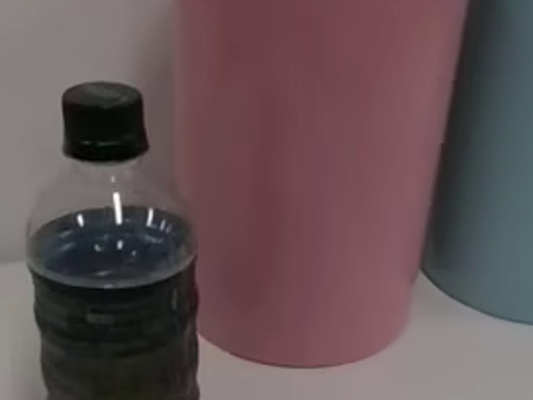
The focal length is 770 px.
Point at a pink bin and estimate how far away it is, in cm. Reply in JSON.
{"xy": [312, 104], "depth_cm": 36.0}
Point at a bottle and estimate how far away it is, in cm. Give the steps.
Position in the image: (112, 275)
Edge pixels: (35, 297), (194, 290)
Size in the image = √((194 − 35)² + (297 − 290)²) = 159 px
True size ≈ 6.2 cm
Distance = focal length × true size ÷ size in the image = 770 × 6.2 ÷ 159 = 30.0 cm
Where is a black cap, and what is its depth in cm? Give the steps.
Position in the image: (98, 122)
Edge pixels: (65, 122), (144, 122)
Size in the image = 144 − 65 = 79 px
True size ≈ 2.8 cm
Distance = focal length × true size ÷ size in the image = 770 × 2.8 ÷ 79 = 27.3 cm
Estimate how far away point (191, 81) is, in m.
0.384
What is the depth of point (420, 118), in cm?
38.5
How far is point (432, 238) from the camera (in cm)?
52.3
